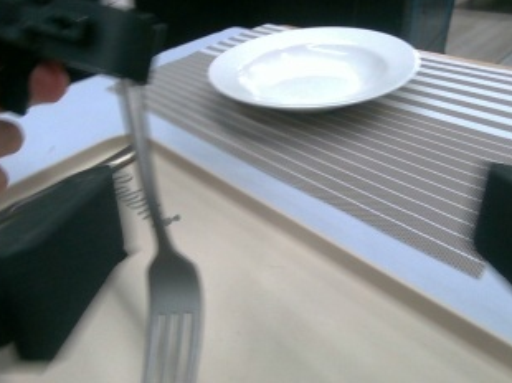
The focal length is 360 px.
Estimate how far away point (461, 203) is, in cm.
24.0
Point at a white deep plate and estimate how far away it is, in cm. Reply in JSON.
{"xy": [322, 68], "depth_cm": 41.8}
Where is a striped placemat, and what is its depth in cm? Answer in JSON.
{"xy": [385, 156], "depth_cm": 28.9}
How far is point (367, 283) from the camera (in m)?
0.193
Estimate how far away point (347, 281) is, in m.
0.197
